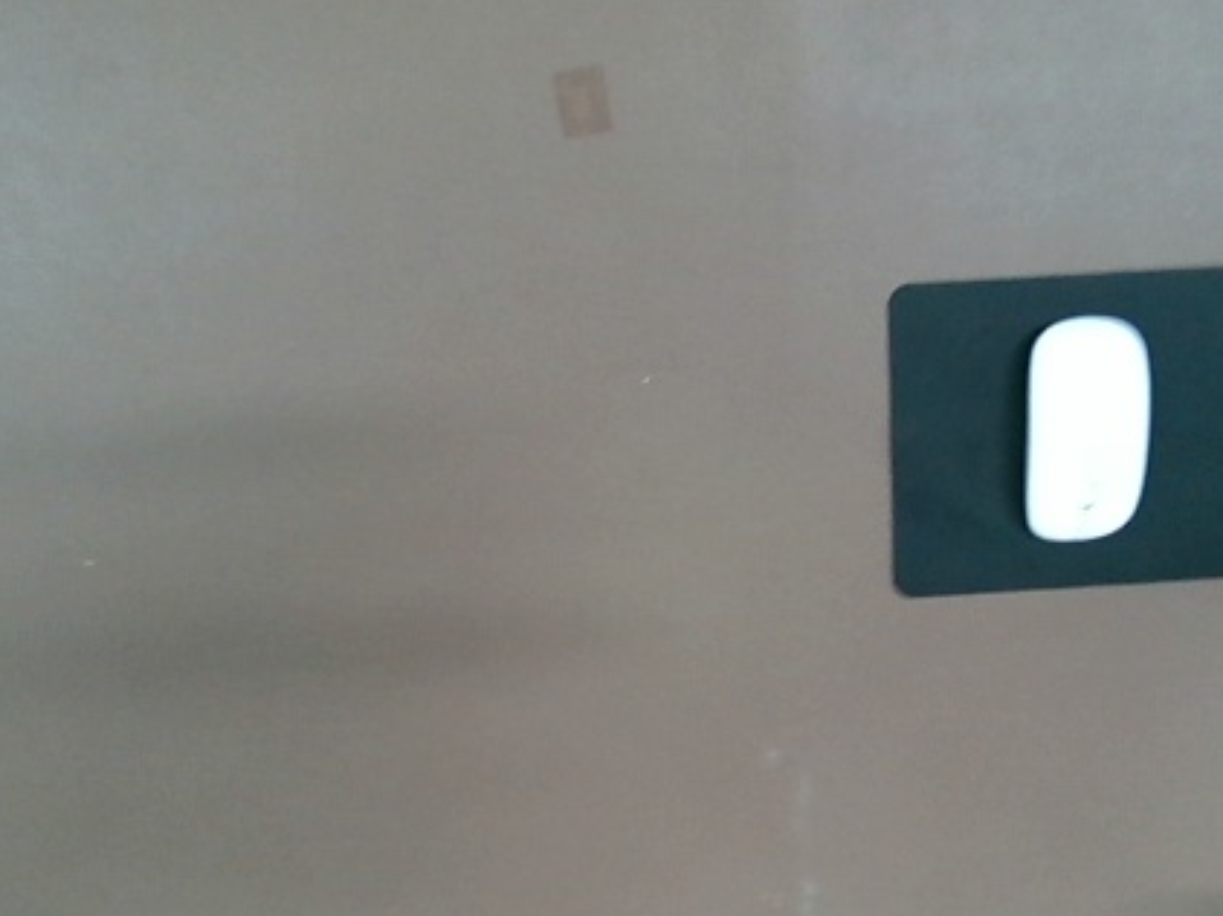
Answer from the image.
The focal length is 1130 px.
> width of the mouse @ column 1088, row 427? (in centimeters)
It's about 6.3 centimeters across.
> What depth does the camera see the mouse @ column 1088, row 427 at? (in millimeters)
568 millimeters or so.
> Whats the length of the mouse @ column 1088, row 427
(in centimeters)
Around 11.4 centimeters long.
